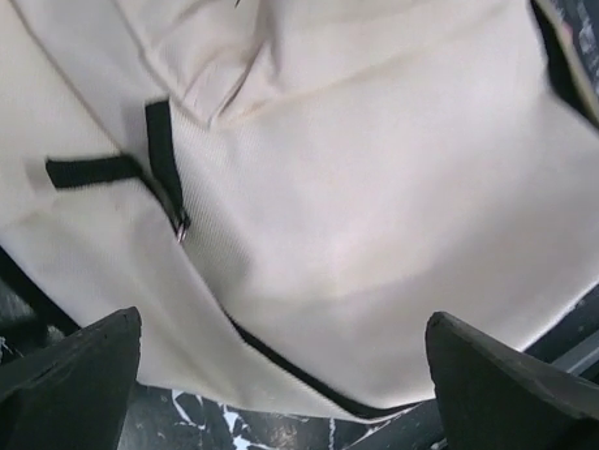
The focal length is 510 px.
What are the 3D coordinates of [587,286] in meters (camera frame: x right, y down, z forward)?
(0.124, 0.027, 0.218)

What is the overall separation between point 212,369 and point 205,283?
0.106ft

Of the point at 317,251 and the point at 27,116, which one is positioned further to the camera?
the point at 317,251

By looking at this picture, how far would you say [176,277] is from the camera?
0.19m

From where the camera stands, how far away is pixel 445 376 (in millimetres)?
131

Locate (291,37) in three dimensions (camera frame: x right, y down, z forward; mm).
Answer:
(-3, -69, 191)

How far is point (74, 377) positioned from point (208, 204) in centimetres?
9.9

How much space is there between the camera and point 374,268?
0.23 meters

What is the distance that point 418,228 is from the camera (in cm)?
25.3

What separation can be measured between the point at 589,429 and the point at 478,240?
0.20m

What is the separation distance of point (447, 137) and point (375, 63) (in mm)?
64

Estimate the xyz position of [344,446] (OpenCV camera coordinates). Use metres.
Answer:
(0.025, 0.122, 0.273)

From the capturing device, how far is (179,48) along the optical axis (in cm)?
18.3

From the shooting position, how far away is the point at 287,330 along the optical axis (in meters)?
0.20

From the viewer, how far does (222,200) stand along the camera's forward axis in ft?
0.63

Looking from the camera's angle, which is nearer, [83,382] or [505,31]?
[83,382]

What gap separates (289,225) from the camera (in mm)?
205

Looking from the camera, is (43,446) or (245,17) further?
(245,17)

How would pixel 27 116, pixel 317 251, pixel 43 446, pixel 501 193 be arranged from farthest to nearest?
pixel 501 193 > pixel 317 251 > pixel 27 116 > pixel 43 446

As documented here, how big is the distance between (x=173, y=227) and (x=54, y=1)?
8.6 cm

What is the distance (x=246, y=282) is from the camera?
0.20 metres

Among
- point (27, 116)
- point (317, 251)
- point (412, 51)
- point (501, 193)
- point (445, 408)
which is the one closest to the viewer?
point (445, 408)

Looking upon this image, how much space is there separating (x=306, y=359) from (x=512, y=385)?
11.1 centimetres
